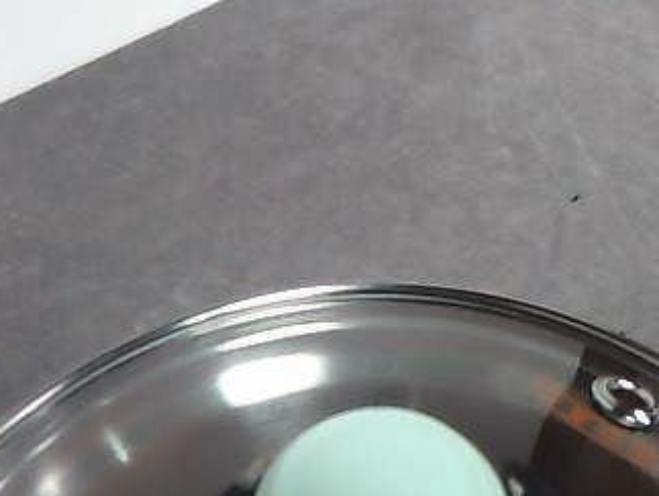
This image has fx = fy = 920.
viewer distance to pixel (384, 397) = 19 centimetres
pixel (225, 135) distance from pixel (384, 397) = 32 centimetres
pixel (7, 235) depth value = 44 centimetres
